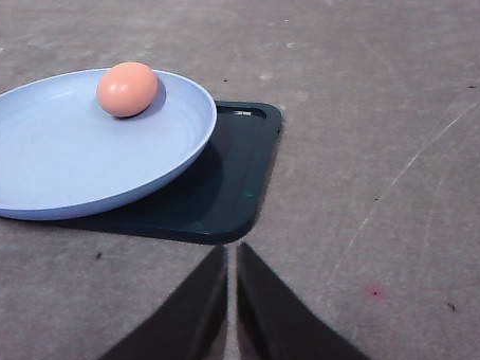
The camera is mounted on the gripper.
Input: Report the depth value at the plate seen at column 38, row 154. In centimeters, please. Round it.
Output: About 37 centimeters.
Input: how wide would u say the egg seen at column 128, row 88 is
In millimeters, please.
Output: About 54 millimeters.
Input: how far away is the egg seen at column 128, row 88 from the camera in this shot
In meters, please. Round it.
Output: About 0.39 meters.
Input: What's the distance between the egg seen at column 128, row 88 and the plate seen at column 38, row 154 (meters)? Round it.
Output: About 0.09 meters.
